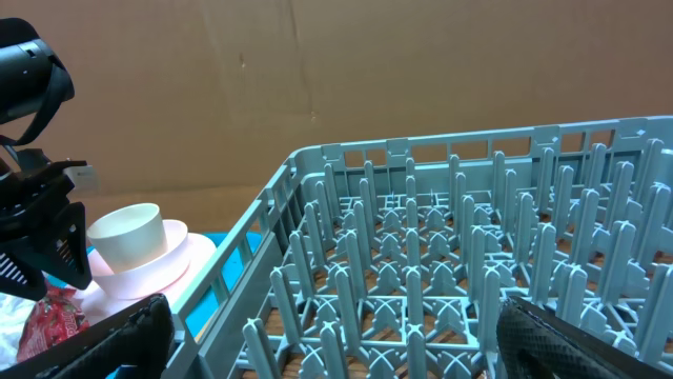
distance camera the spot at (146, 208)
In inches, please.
Approximately 15.9 in.
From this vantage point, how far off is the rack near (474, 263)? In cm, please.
Approximately 29.2 cm.
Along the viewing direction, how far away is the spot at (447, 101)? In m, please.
Approximately 0.543 m.
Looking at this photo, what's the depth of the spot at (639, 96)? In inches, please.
Approximately 19.4 in.
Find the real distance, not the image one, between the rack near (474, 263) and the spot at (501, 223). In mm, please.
Approximately 141 mm.
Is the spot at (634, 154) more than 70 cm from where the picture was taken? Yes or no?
No.
